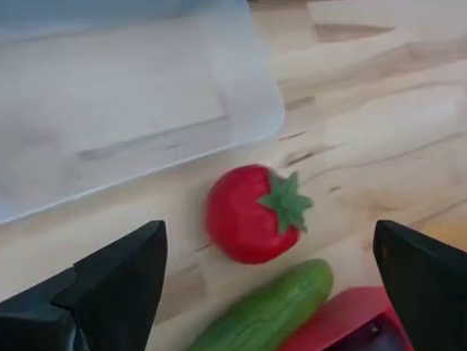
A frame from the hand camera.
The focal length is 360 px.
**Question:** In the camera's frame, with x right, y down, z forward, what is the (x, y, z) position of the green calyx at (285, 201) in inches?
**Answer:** (1.2, 0.6, 9.3)

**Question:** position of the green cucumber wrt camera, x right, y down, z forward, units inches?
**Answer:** (-0.1, 4.4, 9.1)

